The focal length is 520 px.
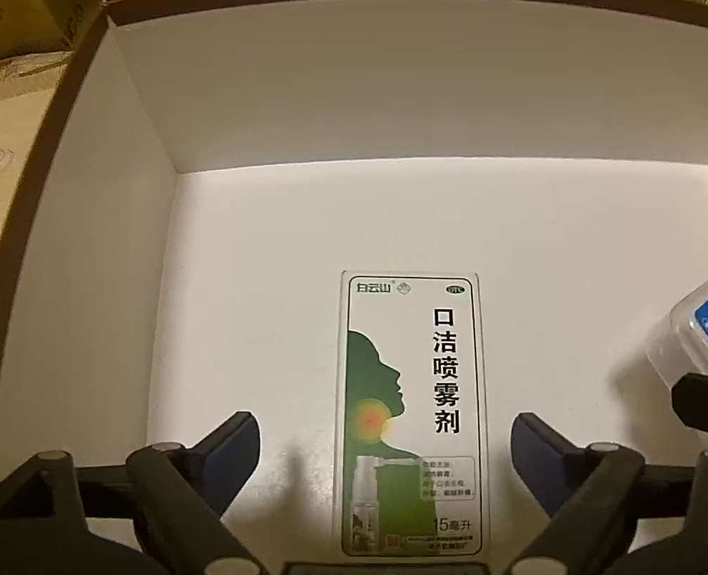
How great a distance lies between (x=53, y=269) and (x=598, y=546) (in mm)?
165

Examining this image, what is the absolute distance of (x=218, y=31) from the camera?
7.47 inches

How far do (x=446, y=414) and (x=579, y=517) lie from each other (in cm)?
11.7

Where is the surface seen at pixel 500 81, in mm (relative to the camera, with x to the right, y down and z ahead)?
(66, -94, 219)

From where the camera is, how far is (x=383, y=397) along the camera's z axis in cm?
18.9

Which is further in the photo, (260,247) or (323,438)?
(260,247)

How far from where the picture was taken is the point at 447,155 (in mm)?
270

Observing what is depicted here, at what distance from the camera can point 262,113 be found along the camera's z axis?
23.6 centimetres

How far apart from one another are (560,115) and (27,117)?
823 millimetres

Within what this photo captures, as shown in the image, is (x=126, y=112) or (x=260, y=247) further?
(x=260, y=247)

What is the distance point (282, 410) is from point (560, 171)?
0.191 meters

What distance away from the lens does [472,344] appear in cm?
19.7

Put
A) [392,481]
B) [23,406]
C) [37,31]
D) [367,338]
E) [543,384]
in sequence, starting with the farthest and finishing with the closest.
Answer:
[37,31] > [543,384] > [367,338] > [392,481] > [23,406]

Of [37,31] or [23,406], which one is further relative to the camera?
[37,31]

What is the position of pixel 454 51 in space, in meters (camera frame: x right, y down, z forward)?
(0.041, -0.100, 0.204)

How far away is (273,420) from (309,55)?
0.511ft

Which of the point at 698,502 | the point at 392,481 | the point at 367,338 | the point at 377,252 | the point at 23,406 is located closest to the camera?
the point at 698,502

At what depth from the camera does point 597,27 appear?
186 mm

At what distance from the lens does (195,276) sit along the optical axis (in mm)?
250

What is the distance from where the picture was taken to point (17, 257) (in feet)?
0.433

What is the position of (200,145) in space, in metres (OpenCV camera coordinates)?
(-0.079, -0.072, 0.253)

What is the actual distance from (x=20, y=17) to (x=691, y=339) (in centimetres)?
105.7

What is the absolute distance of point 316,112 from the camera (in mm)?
238
